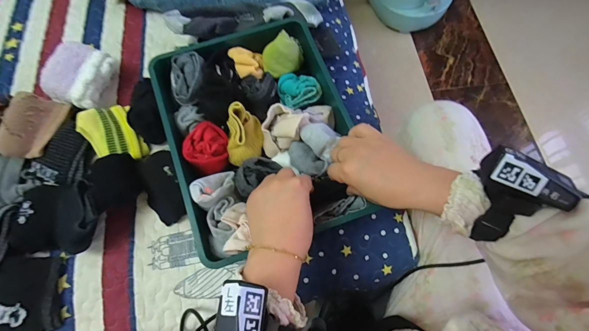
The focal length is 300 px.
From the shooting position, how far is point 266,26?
452 mm

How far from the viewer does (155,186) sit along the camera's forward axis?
412 millimetres

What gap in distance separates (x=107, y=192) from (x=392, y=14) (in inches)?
43.02

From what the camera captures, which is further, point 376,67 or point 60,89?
point 376,67

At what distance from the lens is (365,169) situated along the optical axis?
0.321 m

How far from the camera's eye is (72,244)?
367 millimetres

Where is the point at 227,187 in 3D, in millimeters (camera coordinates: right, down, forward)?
(-88, 28, 389)

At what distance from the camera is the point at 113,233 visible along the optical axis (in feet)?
1.392

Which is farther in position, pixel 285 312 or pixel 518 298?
pixel 518 298

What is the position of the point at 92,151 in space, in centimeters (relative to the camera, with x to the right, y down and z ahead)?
(-30.3, -2.1, 44.7)

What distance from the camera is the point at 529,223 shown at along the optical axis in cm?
26.0

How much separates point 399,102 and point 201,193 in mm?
894

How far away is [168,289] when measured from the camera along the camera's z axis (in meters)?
0.407

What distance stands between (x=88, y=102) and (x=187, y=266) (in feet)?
0.949

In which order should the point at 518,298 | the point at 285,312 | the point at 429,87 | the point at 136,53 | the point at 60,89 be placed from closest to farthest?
the point at 285,312 < the point at 518,298 < the point at 60,89 < the point at 136,53 < the point at 429,87

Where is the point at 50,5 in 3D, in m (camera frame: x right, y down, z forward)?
(-0.473, -0.310, 0.579)

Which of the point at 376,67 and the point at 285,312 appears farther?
the point at 376,67

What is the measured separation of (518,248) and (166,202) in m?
0.408

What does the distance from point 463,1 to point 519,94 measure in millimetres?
1475

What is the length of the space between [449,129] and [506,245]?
18.9cm

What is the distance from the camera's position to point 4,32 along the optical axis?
55.6 centimetres

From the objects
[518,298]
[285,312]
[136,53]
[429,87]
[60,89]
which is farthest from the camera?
[429,87]

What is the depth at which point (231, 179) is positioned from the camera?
40.6 centimetres
